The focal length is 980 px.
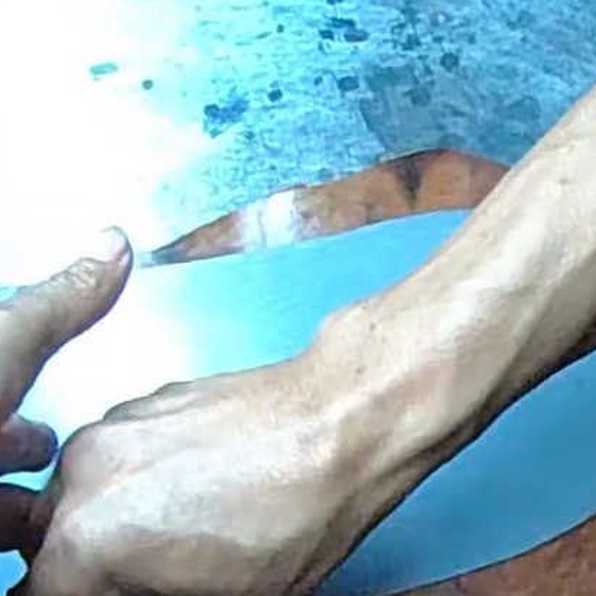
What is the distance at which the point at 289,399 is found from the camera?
278mm

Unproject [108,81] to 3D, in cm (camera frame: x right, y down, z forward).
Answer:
(-9.2, -10.7, 49.2)

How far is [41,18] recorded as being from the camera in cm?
51.9

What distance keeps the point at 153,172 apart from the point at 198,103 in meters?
0.050

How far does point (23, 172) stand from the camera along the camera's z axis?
0.464 meters

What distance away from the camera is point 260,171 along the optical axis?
454 millimetres

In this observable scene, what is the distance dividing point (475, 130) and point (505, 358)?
21.5 centimetres

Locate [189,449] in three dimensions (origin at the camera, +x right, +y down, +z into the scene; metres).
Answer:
(-0.029, 0.041, 0.273)

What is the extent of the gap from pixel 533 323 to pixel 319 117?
23.2 cm

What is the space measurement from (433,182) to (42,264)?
0.175m

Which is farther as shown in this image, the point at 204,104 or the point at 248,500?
the point at 204,104

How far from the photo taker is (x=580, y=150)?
27.1 cm

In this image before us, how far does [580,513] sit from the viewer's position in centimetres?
35.1

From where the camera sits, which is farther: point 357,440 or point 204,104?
point 204,104

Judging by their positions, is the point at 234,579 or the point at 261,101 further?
the point at 261,101

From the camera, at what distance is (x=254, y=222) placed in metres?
0.434

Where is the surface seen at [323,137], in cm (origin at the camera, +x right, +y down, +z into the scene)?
(1.3, -7.6, 46.1)

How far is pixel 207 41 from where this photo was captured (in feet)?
1.643

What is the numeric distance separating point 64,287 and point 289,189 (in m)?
0.171

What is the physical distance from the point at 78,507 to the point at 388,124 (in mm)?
258

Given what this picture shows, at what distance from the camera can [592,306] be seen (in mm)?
264
